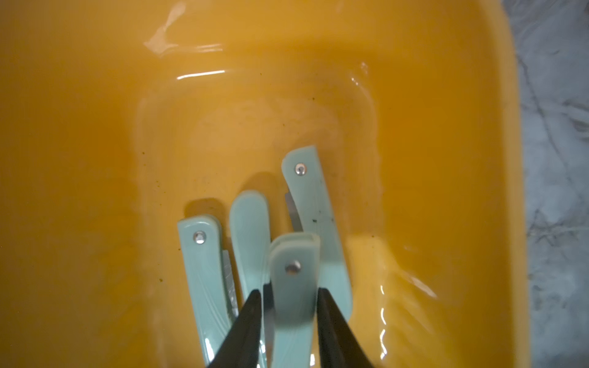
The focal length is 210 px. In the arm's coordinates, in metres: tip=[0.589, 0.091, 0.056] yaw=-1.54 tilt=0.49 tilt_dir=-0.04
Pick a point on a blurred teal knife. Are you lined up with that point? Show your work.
Blurred teal knife: pixel (294, 265)
Where the gripper would land: (291, 300)
Offset right in the picture: about 0.001 m
Offset up in the picture: about 0.020 m
Picture right, in the arm's axes = (cos(yaw), sin(yaw)) = (cos(-1.54), sin(-1.54)) = (0.031, -1.000)
Picture up, in the arm's axes = (-sin(yaw), cos(yaw)) = (1.000, 0.031)
Move = offset right * picture right + offset up * picture up = 0.001 * (0.031, -1.000) + 0.020 * (1.000, 0.031) = (0.020, 0.000) m
Target = tip + move = (0.589, 0.091) + (0.020, 0.000) = (0.609, 0.091) m
Distance to move = sqrt(0.020^2 + 0.000^2) = 0.02000 m
Lined up (within 0.02 m)? 0.02000 >= 0.02, so no
